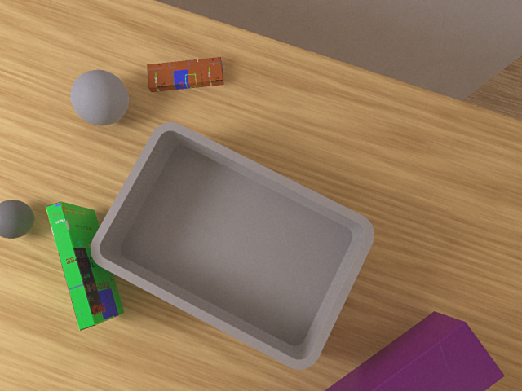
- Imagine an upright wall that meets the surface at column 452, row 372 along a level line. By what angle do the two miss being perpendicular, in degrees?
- About 0 deg.
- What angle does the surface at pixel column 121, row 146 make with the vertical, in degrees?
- About 90 deg.
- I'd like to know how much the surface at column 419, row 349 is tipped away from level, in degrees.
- About 90 deg.
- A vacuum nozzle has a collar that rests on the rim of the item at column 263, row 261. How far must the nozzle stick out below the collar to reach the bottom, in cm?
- About 6 cm.
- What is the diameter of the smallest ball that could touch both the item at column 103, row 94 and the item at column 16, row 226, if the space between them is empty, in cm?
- About 10 cm.
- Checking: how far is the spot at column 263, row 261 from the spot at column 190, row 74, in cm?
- About 22 cm.
